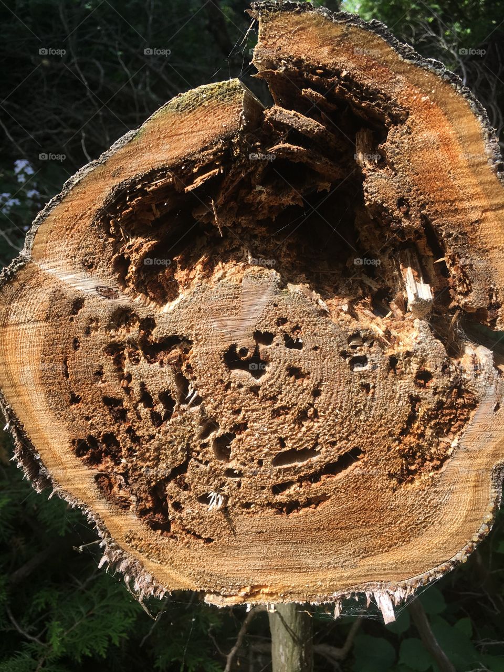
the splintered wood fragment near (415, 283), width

The splintered wood fragment near (415, 283): about 1.5 centimetres.

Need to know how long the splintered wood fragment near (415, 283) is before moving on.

Approximately 5.0 centimetres.

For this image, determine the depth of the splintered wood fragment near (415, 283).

It's 55.4 centimetres away.

